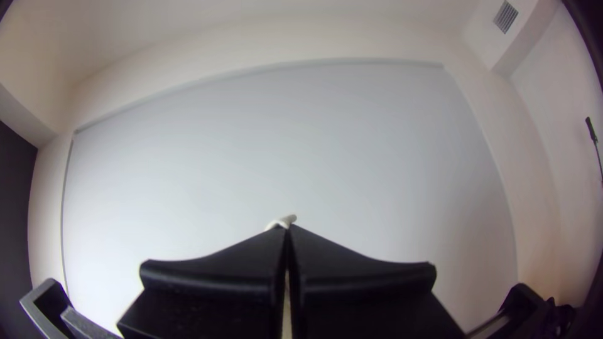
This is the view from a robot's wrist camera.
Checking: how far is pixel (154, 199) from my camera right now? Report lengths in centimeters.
58.9 cm
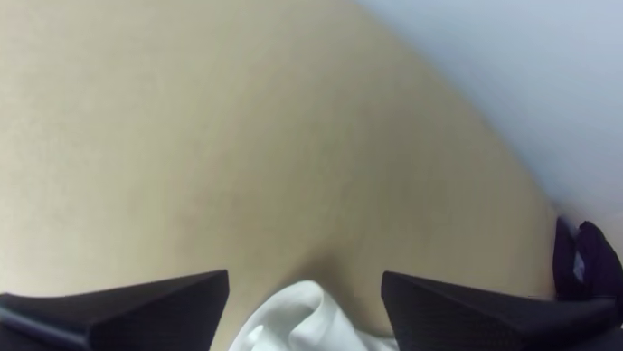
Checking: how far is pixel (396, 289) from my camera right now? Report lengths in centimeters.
9.5 cm
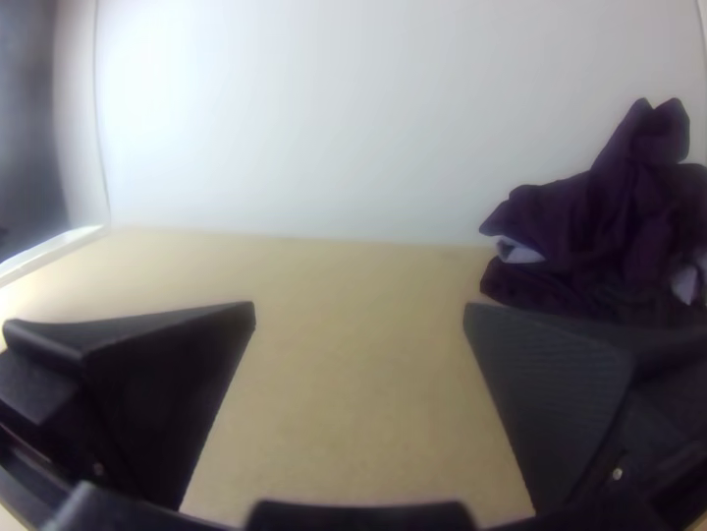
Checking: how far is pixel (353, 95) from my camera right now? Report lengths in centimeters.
62.1 cm
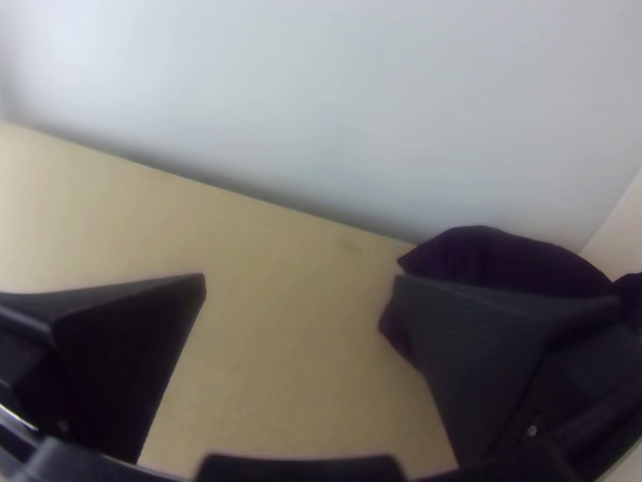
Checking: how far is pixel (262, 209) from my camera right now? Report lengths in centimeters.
43.7 cm
